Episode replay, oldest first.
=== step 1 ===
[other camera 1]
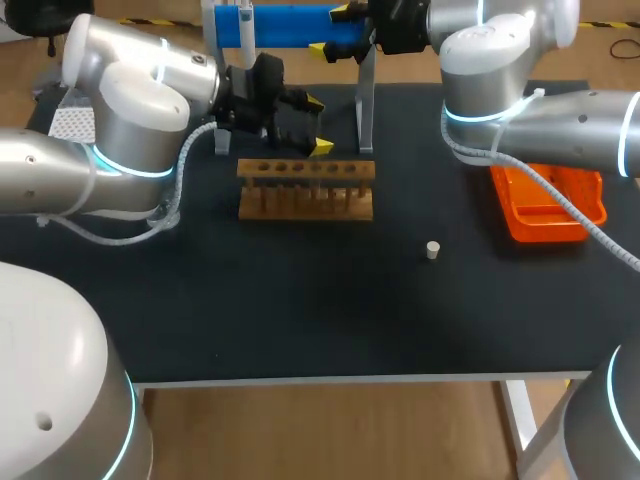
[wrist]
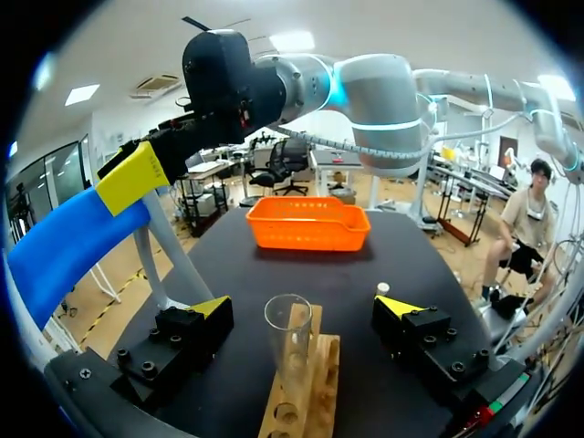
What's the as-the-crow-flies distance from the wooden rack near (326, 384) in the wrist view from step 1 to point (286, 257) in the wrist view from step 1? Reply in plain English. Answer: Roughly 0.30 metres in a straight line.
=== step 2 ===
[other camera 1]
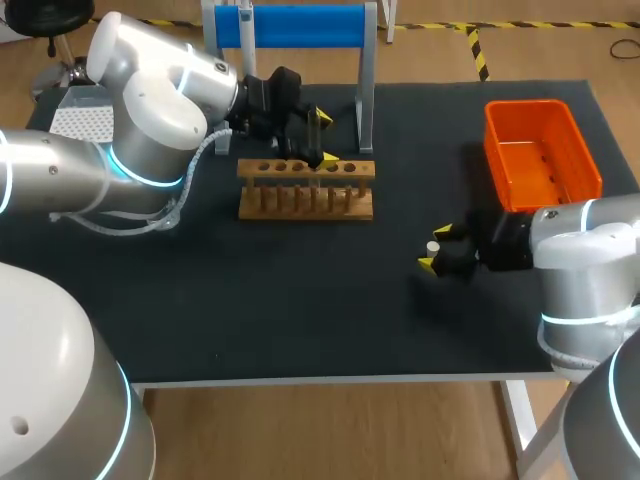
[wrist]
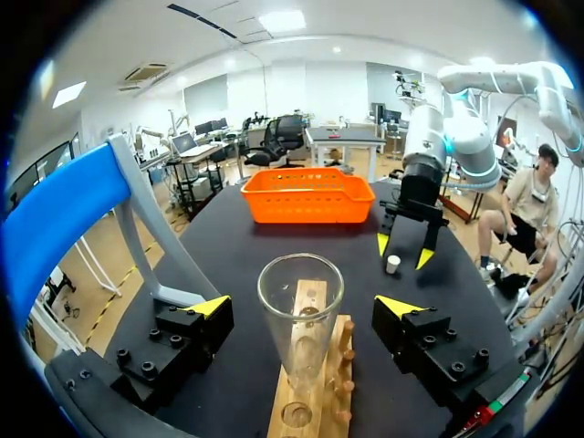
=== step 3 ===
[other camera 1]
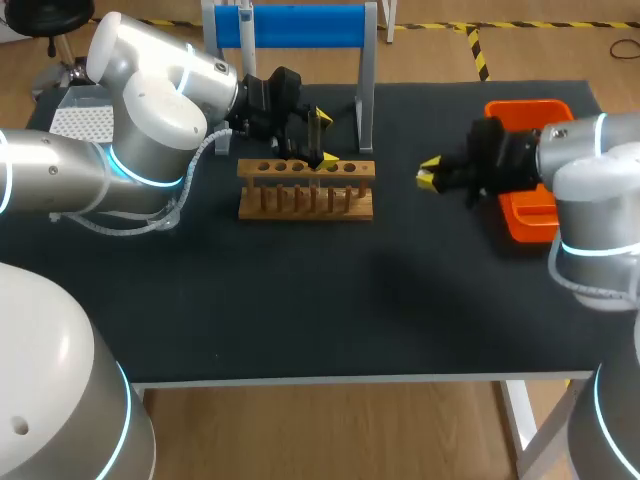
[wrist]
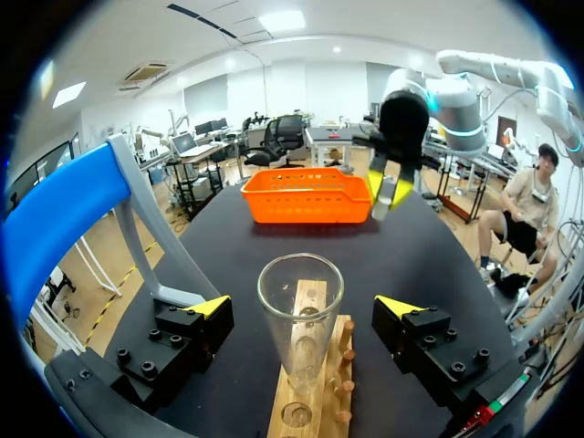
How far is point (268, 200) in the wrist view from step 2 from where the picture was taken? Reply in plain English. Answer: Roughly 0.41 metres from the viewpoint.
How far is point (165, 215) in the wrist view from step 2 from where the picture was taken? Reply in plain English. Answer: 2.22 metres.
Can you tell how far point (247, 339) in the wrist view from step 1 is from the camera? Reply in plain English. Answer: Its depth is about 0.26 metres.
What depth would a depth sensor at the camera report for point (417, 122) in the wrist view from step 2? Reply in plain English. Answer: Around 0.31 metres.
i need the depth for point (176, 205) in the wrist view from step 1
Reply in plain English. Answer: Roughly 2.61 metres.
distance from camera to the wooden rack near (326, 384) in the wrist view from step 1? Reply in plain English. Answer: It's roughly 0.18 metres from the lens.
